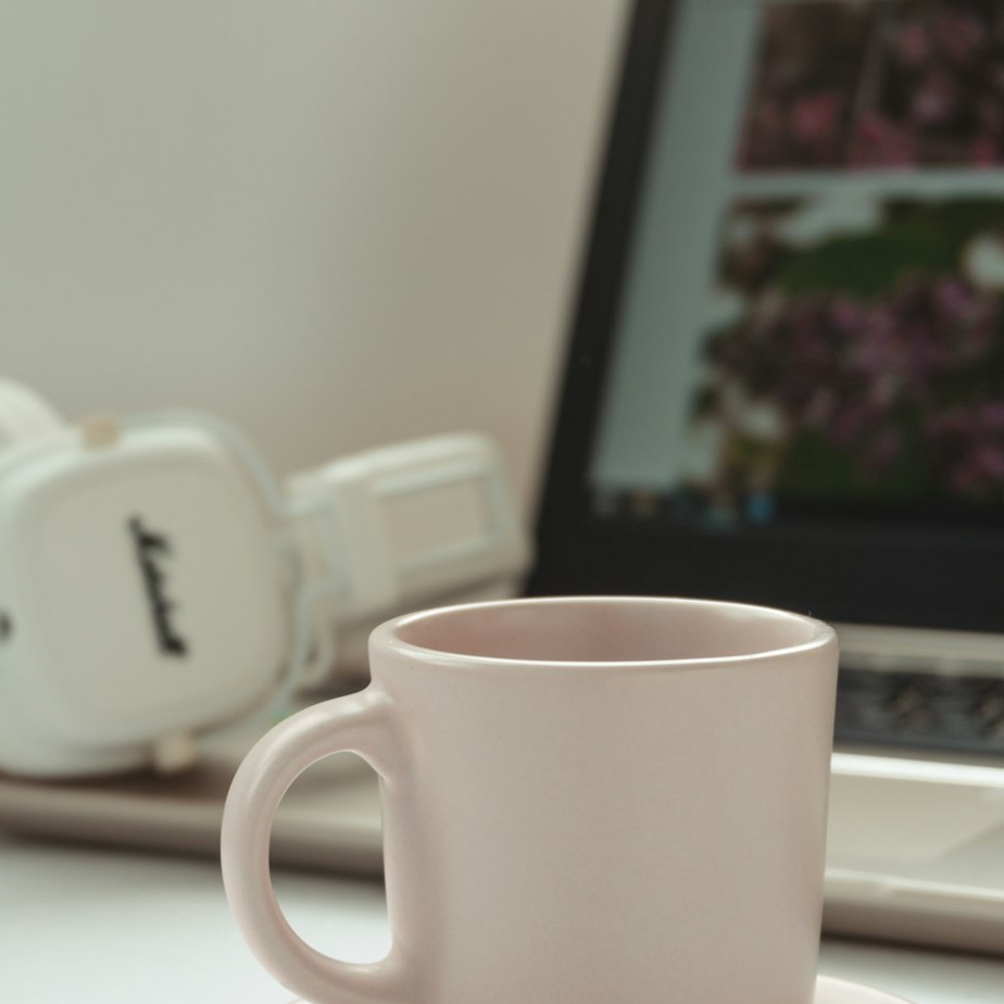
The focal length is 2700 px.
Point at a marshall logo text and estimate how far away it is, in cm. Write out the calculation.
Pixel: (155, 584)
Opposite edges: (137, 515), (173, 653)
Apparent span = sqrt((173 - 137)**2 + (653 - 515)**2) = 143 px
Actual span ~ 3.6 cm
Distance = focal length * actual span / apparent span = 2700 * 3.6 / 143 = 68.0 cm
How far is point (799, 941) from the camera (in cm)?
44.4
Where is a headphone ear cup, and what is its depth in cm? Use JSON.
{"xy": [108, 598], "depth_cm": 67.1}
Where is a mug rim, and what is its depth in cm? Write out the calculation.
Pixel: (668, 665)
Opposite edges: (372, 634), (833, 634)
Apparent span = 833 - 372 = 461 px
Actual span ~ 7.7 cm
Distance = focal length * actual span / apparent span = 2700 * 7.7 / 461 = 45.1 cm
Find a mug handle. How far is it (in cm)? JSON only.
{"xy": [254, 858], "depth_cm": 44.9}
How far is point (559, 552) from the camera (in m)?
0.874
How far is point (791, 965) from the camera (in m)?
0.443
